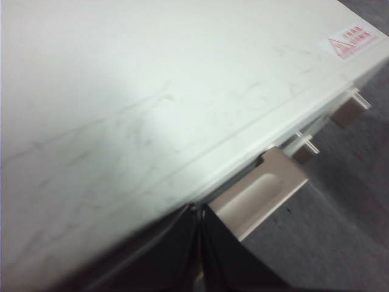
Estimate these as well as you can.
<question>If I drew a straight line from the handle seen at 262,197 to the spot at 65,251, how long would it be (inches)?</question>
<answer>3.5 inches.</answer>
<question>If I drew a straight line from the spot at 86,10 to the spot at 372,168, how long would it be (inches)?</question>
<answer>16.6 inches.</answer>
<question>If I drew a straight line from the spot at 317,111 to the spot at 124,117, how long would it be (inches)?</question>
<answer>4.5 inches.</answer>
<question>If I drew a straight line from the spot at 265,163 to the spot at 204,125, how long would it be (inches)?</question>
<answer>1.6 inches.</answer>
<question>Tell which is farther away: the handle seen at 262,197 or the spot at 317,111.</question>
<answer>The spot at 317,111.</answer>
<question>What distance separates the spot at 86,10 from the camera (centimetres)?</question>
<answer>16.5 centimetres.</answer>
